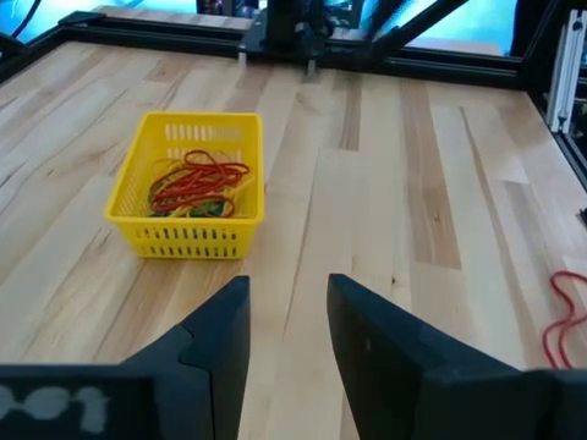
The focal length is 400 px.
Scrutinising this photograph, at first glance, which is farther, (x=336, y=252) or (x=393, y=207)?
(x=393, y=207)

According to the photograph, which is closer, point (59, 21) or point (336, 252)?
point (336, 252)

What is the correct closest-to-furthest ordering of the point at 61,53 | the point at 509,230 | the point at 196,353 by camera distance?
the point at 196,353 → the point at 509,230 → the point at 61,53

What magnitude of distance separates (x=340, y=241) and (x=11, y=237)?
0.284 m

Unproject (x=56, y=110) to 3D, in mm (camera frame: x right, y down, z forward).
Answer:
(-296, -137, 470)

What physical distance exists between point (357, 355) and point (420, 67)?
0.601 meters

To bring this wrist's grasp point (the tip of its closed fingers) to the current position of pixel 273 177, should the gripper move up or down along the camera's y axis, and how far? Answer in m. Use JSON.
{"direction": "up", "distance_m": 0.063}

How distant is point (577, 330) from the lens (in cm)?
30.7

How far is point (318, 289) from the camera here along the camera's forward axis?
311mm

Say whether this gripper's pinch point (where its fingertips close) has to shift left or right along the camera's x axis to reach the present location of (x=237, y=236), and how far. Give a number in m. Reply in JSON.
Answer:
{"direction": "left", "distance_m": 0.041}

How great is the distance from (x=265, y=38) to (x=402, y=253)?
1.406 feet

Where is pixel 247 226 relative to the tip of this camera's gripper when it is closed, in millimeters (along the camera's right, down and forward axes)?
(-33, -15, 168)

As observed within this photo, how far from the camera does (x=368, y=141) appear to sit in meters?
0.474

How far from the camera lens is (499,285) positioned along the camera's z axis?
331 millimetres

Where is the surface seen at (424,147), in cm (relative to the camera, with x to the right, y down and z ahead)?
(15.1, -8.4, 47.4)

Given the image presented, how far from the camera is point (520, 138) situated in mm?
505

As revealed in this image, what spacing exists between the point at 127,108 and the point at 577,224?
509mm

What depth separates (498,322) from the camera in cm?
30.5

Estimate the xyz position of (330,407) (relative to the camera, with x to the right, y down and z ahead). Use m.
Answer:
(0.023, 0.116, 0.246)

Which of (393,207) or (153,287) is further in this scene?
(393,207)

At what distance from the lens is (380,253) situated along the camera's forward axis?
345mm

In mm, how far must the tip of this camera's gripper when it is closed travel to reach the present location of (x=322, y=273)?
216

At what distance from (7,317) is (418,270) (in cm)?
31.7

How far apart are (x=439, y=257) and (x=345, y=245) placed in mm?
80

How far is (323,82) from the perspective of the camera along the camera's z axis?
0.582 meters

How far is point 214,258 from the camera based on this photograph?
31.6cm

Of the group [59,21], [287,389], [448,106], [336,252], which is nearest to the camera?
[287,389]
